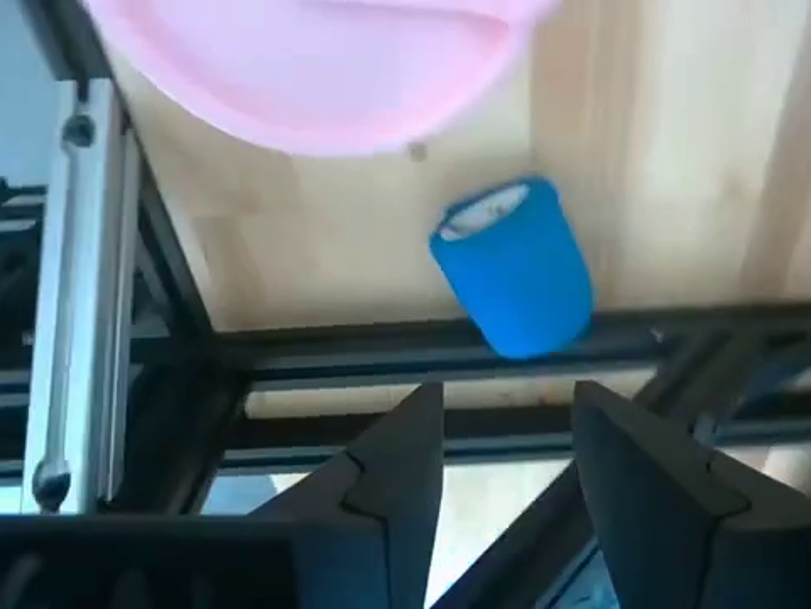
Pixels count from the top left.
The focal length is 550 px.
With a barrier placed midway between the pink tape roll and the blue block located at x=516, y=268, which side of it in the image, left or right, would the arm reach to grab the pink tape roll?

left

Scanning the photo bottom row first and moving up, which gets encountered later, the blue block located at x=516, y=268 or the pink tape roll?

the pink tape roll

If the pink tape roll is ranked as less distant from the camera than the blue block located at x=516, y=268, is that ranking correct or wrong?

correct

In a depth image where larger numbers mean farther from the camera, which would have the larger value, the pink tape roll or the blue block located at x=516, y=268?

the blue block

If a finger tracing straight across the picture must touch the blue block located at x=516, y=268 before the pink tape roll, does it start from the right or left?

right

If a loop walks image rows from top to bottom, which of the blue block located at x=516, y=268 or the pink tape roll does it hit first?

the pink tape roll

